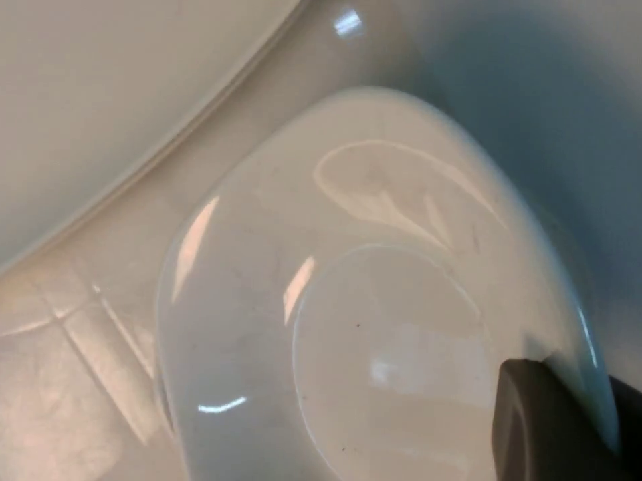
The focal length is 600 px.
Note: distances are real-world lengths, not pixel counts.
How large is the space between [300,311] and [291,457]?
45mm

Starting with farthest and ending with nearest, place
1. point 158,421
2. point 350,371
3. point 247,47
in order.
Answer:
point 158,421
point 247,47
point 350,371

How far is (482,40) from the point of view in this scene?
0.744ft

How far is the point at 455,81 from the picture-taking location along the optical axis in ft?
0.747

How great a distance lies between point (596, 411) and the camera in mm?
93

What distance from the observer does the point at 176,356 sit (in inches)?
7.14

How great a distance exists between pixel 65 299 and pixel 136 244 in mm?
37

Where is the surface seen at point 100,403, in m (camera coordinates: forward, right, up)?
(0.249, -0.090, -0.067)

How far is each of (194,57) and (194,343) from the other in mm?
96

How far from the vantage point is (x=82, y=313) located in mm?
246

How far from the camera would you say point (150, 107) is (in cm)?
21.2

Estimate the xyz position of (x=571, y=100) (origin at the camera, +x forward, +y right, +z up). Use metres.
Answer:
(0.224, 0.093, 0.052)

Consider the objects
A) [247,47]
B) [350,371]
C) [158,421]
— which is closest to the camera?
[350,371]

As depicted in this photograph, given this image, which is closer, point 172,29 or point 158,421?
point 172,29

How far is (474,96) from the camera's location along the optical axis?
229 millimetres

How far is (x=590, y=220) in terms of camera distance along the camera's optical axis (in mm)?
233

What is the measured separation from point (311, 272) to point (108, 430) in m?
0.130

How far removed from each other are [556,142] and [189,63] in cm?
13.8

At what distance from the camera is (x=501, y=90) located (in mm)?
228

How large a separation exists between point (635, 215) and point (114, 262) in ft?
0.665

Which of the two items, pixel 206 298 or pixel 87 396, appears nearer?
pixel 206 298

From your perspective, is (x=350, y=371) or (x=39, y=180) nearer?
(x=350, y=371)

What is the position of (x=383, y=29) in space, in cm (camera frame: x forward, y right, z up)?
(22.7, 2.3, 7.9)
